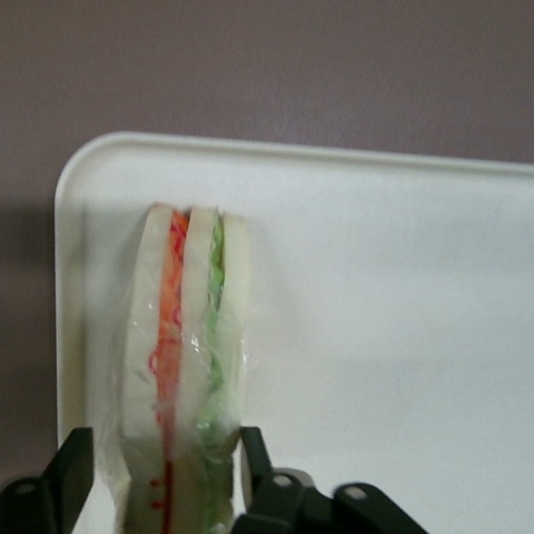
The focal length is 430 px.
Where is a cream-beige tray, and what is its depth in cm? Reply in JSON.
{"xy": [399, 334], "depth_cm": 24.1}
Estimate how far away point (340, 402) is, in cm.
24.4
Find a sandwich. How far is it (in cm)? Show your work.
Location: (183, 356)
Endpoints: (122, 366), (243, 377)
Apparent span = sqrt((243 - 122)^2 + (377 - 366)^2) = 121 px
Real span: about 4.2 cm
Distance from the camera = focal length * real span / apparent span = 430 * 4.2 / 121 = 14.9 cm
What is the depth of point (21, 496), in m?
0.10
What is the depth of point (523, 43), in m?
0.22
